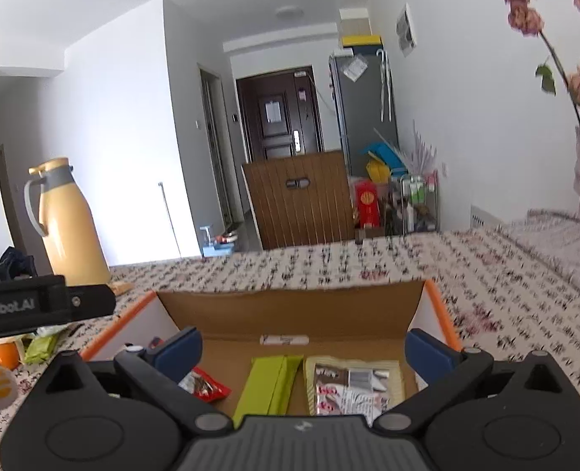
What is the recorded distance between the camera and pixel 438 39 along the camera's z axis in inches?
52.54

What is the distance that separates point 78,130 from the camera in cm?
256.6

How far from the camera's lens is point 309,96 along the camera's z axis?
4.379m

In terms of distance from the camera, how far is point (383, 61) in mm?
2578

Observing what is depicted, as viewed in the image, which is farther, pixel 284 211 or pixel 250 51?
pixel 250 51

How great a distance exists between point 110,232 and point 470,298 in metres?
3.283

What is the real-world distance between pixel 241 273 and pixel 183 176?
7.697 ft

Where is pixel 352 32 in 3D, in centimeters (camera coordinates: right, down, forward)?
(70.0, -242.9, 307.5)

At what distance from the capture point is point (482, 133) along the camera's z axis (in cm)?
114.2

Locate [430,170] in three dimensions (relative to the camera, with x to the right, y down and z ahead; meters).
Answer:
(0.958, -0.464, 1.959)

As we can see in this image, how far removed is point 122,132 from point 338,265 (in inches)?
111.39

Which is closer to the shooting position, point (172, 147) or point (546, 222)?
point (546, 222)

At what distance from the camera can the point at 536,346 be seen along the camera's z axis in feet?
0.773

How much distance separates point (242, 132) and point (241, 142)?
0.221 metres

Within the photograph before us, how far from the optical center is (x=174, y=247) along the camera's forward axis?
2858 millimetres

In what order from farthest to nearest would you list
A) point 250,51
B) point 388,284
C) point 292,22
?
point 250,51 > point 292,22 > point 388,284

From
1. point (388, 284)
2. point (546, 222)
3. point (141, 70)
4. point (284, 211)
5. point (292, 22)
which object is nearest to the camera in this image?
point (388, 284)

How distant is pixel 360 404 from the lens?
0.714 feet

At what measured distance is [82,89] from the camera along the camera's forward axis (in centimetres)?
243.7

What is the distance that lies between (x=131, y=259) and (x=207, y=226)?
2.907 ft

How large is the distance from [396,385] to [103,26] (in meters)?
3.664

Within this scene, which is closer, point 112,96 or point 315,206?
point 315,206

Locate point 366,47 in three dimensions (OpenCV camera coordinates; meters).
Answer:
(0.728, -1.888, 2.636)
